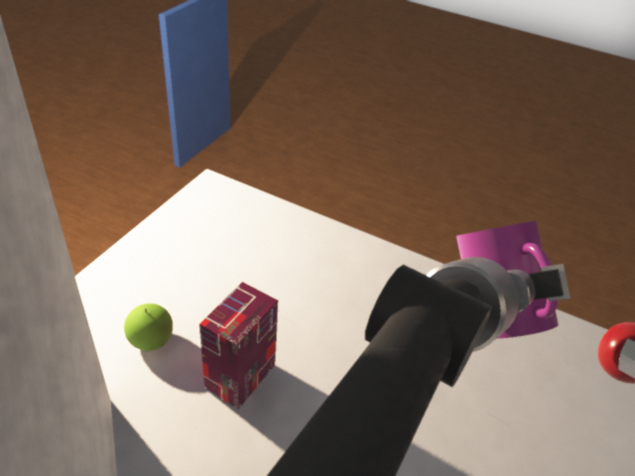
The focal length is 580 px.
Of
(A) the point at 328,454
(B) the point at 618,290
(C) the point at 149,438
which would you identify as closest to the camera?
(A) the point at 328,454

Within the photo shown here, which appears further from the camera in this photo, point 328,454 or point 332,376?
point 332,376

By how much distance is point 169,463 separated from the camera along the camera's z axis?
80.4 cm

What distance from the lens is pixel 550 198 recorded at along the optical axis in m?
2.887

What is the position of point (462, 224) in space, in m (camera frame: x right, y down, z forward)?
(0.669, -0.062, 2.685)

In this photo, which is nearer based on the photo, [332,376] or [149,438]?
[149,438]

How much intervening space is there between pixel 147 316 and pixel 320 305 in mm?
302

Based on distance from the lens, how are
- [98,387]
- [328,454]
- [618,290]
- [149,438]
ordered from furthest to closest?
[618,290] > [149,438] > [98,387] > [328,454]

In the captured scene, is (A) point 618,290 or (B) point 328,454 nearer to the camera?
(B) point 328,454

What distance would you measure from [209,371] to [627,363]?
542 mm

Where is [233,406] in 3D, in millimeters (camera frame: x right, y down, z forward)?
(-126, 252, 874)

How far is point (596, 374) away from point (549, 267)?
23.02 inches

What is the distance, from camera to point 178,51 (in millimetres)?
2493

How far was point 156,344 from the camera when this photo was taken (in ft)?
2.978

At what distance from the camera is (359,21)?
14.318 ft

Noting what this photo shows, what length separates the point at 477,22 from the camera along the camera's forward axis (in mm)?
4534

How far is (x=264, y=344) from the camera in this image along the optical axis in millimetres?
856

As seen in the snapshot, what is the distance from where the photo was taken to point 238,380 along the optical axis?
2.702 ft

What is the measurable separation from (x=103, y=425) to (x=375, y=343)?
1.770 ft

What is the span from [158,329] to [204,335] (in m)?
0.136

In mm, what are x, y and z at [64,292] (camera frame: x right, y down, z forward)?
(-255, 55, 590)

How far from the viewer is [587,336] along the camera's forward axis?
1034 millimetres

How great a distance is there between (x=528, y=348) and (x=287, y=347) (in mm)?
414
